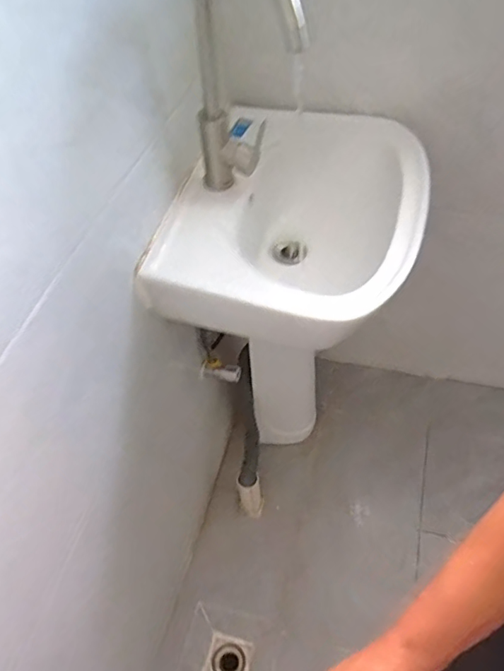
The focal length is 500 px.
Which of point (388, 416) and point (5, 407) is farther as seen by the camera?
point (388, 416)

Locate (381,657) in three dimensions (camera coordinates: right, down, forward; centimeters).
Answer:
(9.3, 23.2, 34.3)

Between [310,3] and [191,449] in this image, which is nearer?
[310,3]

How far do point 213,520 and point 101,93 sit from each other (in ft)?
3.28

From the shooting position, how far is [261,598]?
1.19m

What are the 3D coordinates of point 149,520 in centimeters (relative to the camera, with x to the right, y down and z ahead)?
(-24.4, 44.3, 120.0)

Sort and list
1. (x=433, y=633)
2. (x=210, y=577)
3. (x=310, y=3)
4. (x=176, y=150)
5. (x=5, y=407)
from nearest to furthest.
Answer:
1. (x=433, y=633)
2. (x=5, y=407)
3. (x=176, y=150)
4. (x=310, y=3)
5. (x=210, y=577)

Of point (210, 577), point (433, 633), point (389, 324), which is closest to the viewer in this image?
point (433, 633)

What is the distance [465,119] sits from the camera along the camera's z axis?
97.8 centimetres

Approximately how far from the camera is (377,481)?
1.39m

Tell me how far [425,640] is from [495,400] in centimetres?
130.7

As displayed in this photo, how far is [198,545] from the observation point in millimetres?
1244

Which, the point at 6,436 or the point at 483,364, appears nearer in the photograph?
the point at 6,436

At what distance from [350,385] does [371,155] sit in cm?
72.3

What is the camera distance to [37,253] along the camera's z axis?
1.800 feet

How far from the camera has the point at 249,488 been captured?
1.19m

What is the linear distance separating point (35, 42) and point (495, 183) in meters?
0.90

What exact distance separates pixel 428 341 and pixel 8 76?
1229 mm

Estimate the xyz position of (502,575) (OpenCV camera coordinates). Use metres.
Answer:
(0.180, 0.172, 0.340)

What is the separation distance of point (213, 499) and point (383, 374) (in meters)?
0.64

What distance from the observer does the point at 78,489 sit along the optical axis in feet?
2.18

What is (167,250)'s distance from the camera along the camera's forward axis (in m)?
0.77

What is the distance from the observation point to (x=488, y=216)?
1112 millimetres
